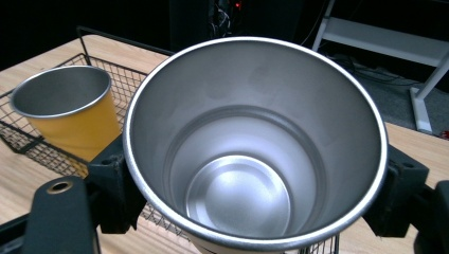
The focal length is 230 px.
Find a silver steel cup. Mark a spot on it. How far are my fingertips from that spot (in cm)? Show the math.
Where the fingertips would meet: at (242, 140), depth ~ 11.2 cm
Silver steel cup: at (254, 143), depth ~ 12.5 cm
Ahead = object depth - fingertip depth = 12.5 - 11.2 = 1.3 cm
Right of the fingertips ~ 0.8 cm
Down from the fingertips ~ 0.2 cm
Total distance = sqrt(ahead**2 + right**2 + down**2) = sqrt(1.3**2 + 0.8**2 + 0.2**2) = 1.5 cm
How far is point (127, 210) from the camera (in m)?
0.07
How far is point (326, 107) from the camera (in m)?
0.09
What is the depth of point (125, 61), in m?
0.47
